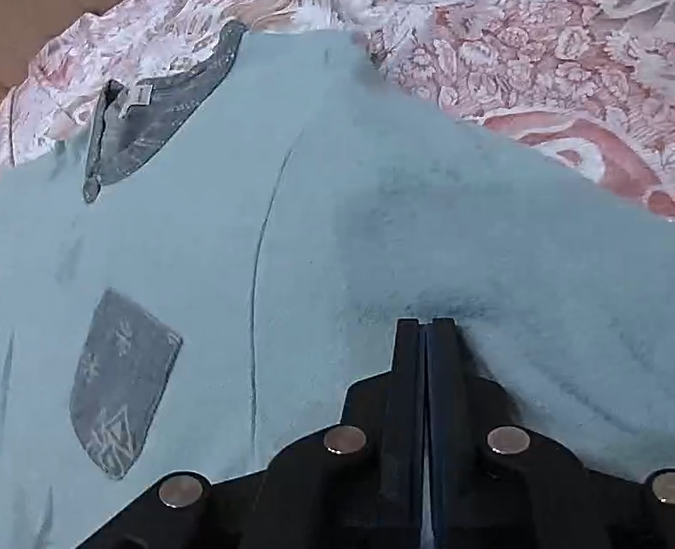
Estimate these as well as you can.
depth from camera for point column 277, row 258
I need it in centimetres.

15.6 cm

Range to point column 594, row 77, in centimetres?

12.5 cm

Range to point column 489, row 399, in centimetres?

9.2 cm

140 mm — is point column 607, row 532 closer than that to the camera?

yes

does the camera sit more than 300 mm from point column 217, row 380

no

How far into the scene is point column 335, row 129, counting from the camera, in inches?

6.4 in

